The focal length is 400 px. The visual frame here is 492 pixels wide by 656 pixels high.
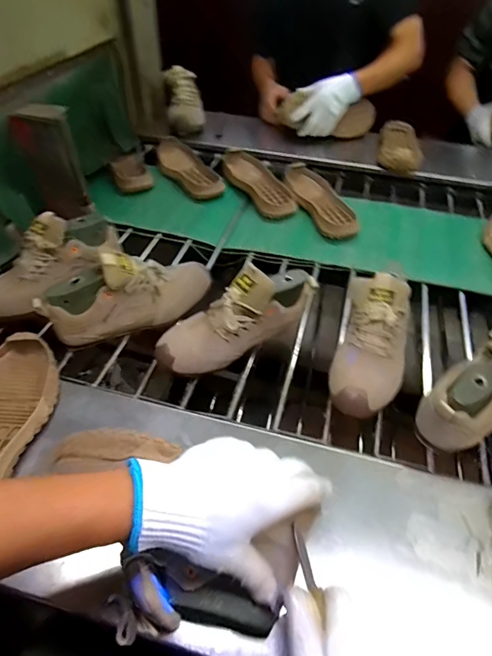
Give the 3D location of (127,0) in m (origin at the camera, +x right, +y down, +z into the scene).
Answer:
(-0.302, -0.831, 1.005)

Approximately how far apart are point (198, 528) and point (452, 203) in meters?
1.04

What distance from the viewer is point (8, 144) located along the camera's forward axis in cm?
72.3

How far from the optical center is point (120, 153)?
104.4 cm

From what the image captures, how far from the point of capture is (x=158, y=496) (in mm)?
318

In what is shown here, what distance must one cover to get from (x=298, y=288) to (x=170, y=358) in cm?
23.1

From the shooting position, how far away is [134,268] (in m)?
0.62

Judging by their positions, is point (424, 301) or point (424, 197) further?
point (424, 197)

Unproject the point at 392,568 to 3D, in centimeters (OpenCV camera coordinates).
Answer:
(15.5, 25.5, 41.9)

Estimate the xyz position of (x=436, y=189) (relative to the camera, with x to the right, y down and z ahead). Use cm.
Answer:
(49.9, -36.3, 103.5)

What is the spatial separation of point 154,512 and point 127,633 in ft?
0.52

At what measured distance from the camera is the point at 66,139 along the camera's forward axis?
29.18 inches

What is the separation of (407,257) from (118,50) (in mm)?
883

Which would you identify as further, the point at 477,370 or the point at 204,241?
the point at 204,241

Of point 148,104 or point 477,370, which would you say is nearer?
point 477,370

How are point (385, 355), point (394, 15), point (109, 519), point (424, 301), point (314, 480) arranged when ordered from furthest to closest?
1. point (394, 15)
2. point (424, 301)
3. point (385, 355)
4. point (314, 480)
5. point (109, 519)

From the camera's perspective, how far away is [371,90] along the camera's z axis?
112.7 centimetres

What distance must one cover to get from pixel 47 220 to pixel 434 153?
1.28 m

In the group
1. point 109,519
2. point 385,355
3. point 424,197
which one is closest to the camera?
point 109,519

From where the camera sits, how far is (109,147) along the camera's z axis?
1.00 meters

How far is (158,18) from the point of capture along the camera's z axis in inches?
45.23

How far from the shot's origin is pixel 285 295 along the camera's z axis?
0.63 meters

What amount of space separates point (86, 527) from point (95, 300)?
0.38 metres
